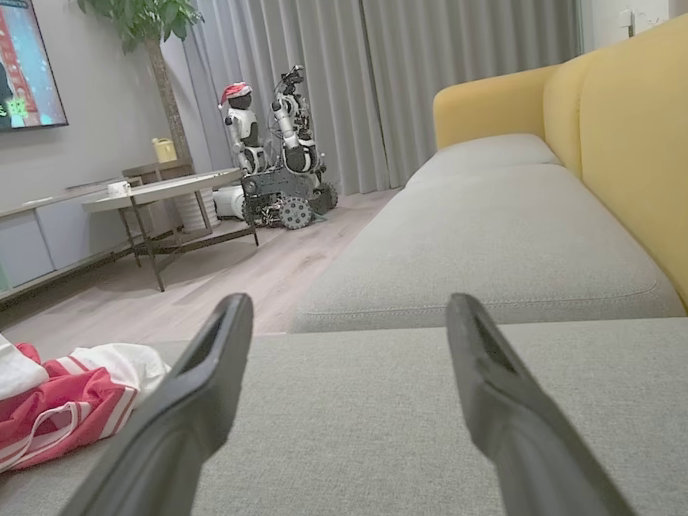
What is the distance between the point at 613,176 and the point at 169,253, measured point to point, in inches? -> approx 91.7 in
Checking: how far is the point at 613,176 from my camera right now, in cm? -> About 105.5 cm from the camera.
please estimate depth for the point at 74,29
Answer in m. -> About 3.005 m.
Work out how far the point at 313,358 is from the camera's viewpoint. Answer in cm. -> 50.7 cm from the camera.
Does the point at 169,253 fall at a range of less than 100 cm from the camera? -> Nope
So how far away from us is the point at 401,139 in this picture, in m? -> That's 3.768 m.
